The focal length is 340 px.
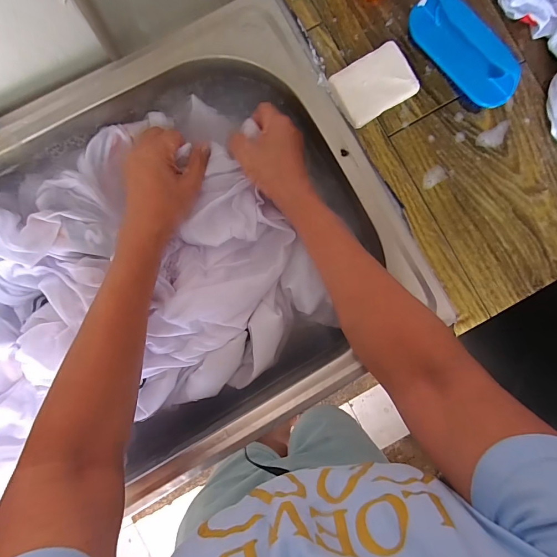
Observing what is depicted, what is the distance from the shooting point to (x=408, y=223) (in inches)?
14.24

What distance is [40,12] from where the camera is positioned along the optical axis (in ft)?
0.991

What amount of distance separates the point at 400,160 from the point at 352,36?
0.463 feet

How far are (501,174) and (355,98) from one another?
0.177 metres

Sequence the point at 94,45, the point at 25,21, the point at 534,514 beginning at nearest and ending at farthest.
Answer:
the point at 534,514
the point at 25,21
the point at 94,45

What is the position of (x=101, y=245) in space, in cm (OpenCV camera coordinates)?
(-18.9, -3.6, 36.6)

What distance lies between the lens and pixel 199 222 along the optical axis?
0.373 meters

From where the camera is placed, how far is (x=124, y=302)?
30.6 centimetres

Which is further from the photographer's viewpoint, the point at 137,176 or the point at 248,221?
the point at 248,221

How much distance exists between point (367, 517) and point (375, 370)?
13.6cm

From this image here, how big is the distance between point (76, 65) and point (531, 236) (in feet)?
1.691

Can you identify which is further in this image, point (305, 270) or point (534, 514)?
point (305, 270)

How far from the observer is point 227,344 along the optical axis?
1.214 ft

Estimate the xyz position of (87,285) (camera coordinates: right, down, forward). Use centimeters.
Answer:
(-19.9, 0.8, 35.9)

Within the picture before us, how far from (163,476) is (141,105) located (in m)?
0.395

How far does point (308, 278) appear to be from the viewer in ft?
1.240

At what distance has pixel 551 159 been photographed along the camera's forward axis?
0.369 m

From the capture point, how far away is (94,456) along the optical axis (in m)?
0.256

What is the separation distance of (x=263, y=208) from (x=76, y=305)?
8.70 inches

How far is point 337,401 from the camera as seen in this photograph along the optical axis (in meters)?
1.173

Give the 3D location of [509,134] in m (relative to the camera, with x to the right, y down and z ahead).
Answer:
(0.247, -0.153, 0.368)

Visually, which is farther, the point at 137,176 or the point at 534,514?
the point at 137,176

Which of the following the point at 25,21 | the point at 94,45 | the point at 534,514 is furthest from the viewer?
the point at 94,45
